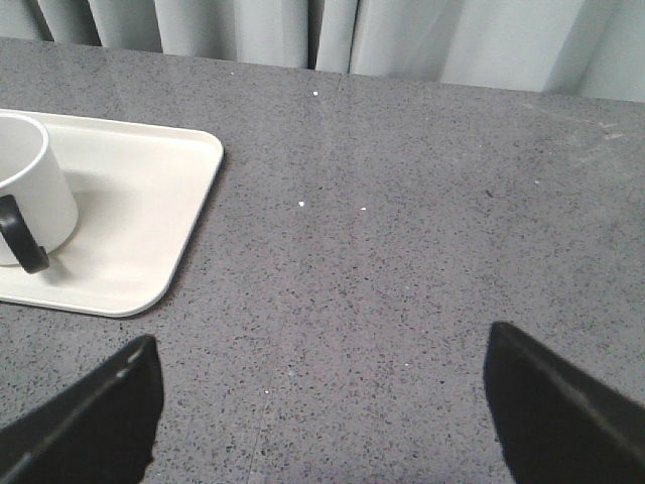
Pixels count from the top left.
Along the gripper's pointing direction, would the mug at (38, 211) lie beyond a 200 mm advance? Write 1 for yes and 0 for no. 1
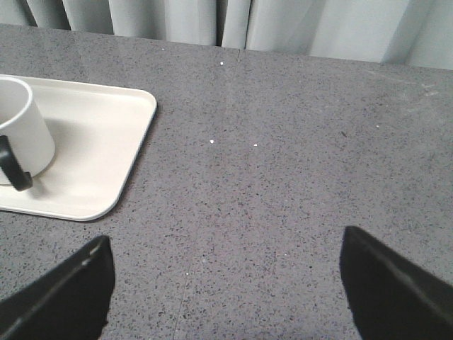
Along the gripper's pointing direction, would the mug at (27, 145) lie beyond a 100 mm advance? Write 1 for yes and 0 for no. 1
